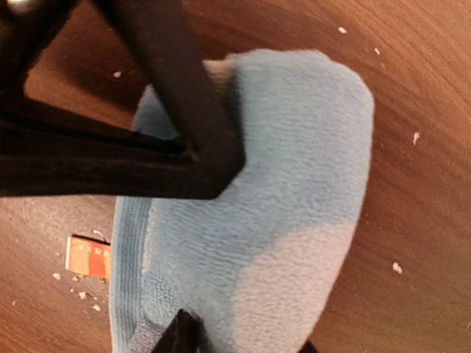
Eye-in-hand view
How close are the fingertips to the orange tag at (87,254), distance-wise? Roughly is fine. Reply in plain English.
The distance separating the orange tag at (87,254) from the fingertips is 7 cm.

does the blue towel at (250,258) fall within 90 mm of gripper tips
yes

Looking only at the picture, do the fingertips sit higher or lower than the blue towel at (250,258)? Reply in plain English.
The fingertips are lower in the picture.

